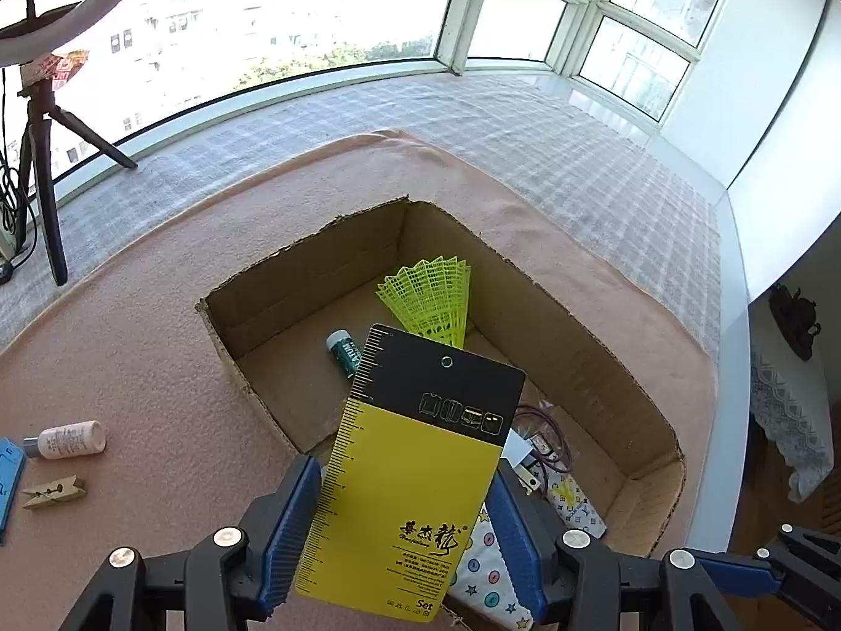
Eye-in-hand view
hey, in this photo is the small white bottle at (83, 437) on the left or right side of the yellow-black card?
Left

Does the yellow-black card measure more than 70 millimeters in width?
No

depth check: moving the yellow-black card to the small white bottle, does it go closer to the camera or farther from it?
Farther

